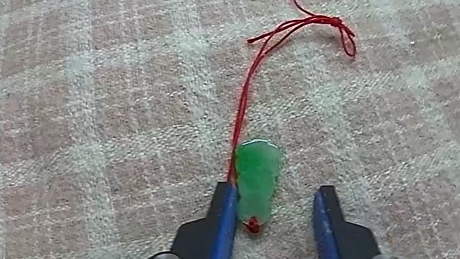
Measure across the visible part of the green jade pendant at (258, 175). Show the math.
Actual size: about 3.3 cm
Edge pixels: (258, 139), (258, 231)
Size in the image = 231 - 139 = 92 px
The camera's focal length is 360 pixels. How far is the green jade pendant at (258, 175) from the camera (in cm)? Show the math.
Distance = focal length * actual size / size in the image = 360 * 3.3 / 92 = 12.9 cm
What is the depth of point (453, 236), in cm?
12.3
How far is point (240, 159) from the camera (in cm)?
12.7
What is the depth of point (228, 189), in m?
0.112
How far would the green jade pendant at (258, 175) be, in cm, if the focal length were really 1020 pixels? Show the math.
Distance = focal length * actual size / size in the image = 1020 * 3.3 / 92 = 36.6 cm
